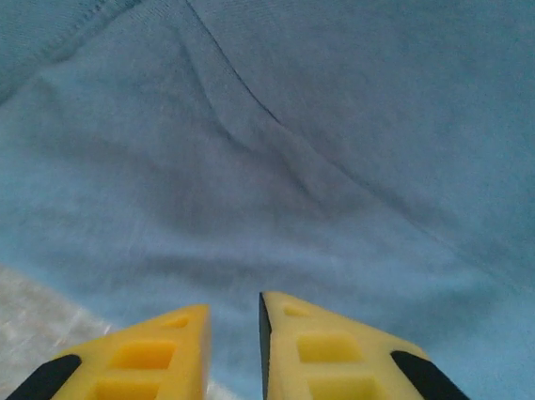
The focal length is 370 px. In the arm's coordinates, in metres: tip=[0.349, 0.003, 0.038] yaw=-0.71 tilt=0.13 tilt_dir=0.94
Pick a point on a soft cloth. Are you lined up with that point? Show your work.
Soft cloth: at (302, 123)
Going straight down, the gripper lands at: (235, 257)
Error right in the picture ≈ 0.020 m
Error up in the picture ≈ 0.043 m
Picture right, in the arm's axes = (cos(yaw), sin(yaw)) = (cos(-0.71), sin(-0.71)) = (0.758, -0.652)
Picture up, in the arm's axes = (-sin(yaw), cos(yaw)) = (0.652, 0.758)
Move = error right * picture right + error up * picture up = 0.020 * (0.758, -0.652) + 0.043 * (0.652, 0.758) = (0.043, 0.020) m
New position = tip + move = (0.349, 0.003) + (0.043, 0.020) = (0.392, 0.023) m
Distance to move = sqrt(0.043^2 + 0.020^2) = 0.047 m
Lined up (within 0.02 m)? 0.047 >= 0.02, so no
